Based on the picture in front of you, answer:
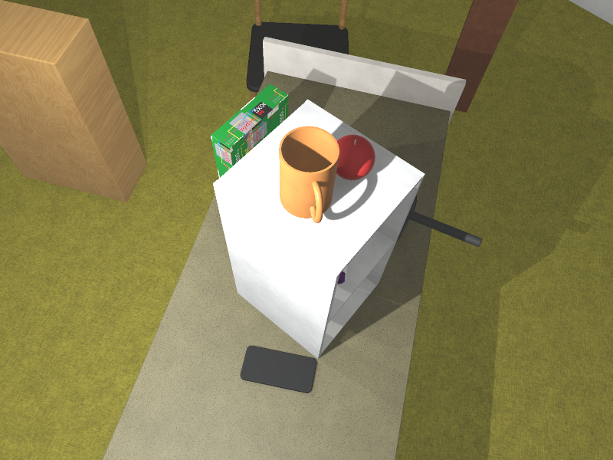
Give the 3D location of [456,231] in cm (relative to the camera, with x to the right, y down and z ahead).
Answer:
(34.1, 0.3, 112.1)

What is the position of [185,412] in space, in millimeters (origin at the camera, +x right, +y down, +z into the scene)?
(-255, 384, 1038)

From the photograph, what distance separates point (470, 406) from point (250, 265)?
136.4 centimetres

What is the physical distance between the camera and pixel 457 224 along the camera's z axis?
2.306m

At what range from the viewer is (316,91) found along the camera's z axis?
1497mm

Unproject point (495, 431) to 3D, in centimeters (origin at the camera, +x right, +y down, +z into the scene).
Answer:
(71.7, 76.3, 186.8)

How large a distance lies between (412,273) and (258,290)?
16.02 inches

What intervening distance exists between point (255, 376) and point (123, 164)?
4.716 ft

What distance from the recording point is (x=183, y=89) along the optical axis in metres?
2.651

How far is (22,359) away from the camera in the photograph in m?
1.929

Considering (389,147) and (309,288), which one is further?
(389,147)

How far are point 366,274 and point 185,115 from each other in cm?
190.4

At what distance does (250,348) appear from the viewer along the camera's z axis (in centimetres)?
110.0

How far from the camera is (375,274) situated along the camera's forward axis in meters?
1.149

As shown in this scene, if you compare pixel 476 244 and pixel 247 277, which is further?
pixel 476 244

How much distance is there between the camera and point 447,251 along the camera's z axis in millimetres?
2235

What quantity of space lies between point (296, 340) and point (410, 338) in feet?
0.860

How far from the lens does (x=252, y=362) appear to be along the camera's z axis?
1.086m

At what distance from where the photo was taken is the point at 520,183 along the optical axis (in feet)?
7.985

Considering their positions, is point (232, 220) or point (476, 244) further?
point (476, 244)

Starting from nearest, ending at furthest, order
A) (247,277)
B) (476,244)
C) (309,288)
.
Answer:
(309,288), (247,277), (476,244)

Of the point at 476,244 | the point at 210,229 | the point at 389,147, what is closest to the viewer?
the point at 476,244

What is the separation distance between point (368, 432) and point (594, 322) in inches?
60.21
